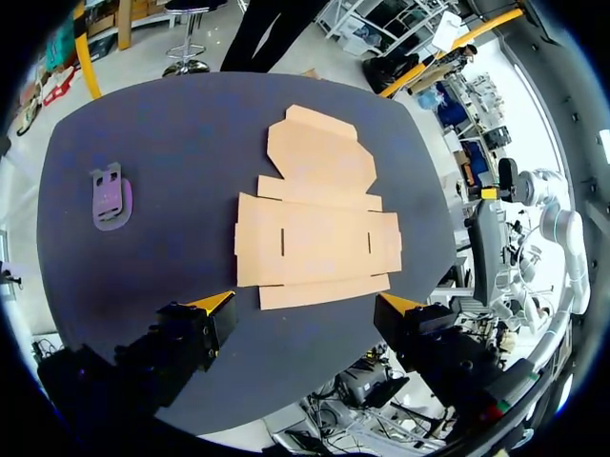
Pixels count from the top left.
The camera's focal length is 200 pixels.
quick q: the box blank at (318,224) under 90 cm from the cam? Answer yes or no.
yes

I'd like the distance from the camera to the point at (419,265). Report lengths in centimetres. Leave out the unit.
49.4

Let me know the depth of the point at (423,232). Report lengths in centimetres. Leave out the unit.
53.0

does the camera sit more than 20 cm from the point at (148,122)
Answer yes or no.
yes

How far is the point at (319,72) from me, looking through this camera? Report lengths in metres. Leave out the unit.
1.580

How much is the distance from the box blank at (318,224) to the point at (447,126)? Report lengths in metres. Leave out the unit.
4.497

